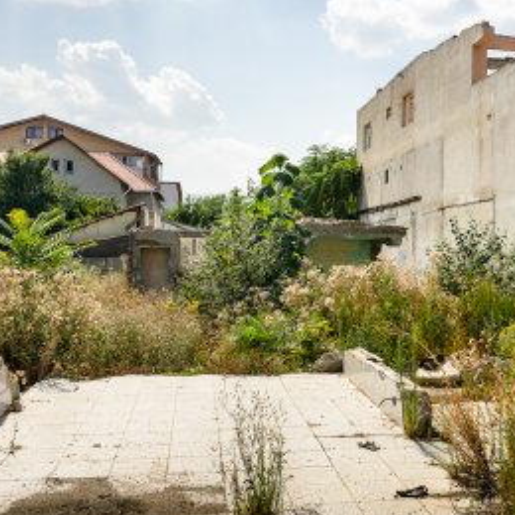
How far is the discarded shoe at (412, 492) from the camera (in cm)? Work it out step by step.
Opposite edges: (394, 494), (429, 491)
Physical span parallel to the image plane ≈ 24.8 cm
Span in the image = sqrt((429 - 394)^2 + (494 - 491)^2) = 35 px
Focal length ≈ 740 px
Depth = focal length * physical span / span in the image = 740 * 24.8 / 35 = 524.3 cm
